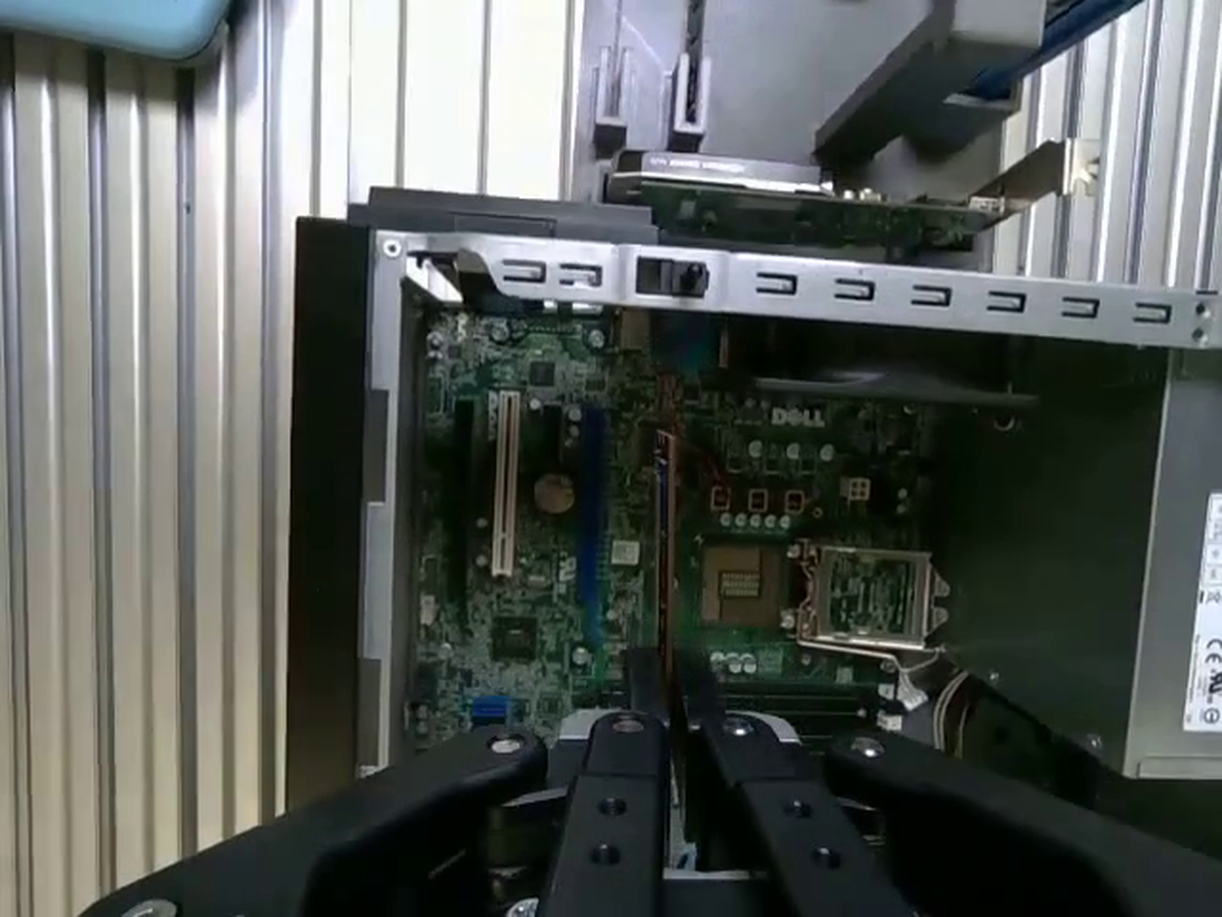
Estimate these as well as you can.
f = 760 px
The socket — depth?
Around 15.0 inches

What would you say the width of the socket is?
Around 2.6 inches

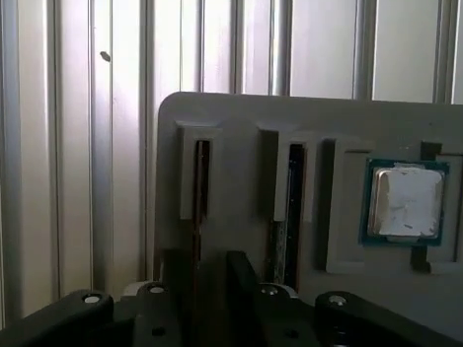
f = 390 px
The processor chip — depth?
Around 6.4 inches

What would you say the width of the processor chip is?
Around 1.3 inches

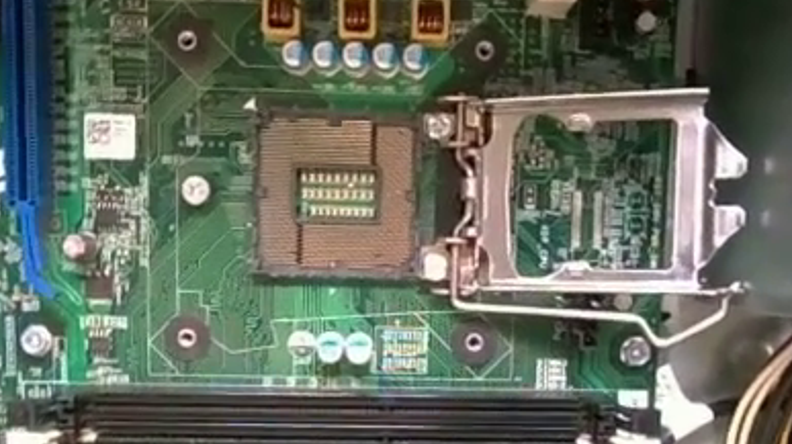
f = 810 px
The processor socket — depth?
Around 8.2 inches

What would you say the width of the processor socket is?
Around 1.6 inches

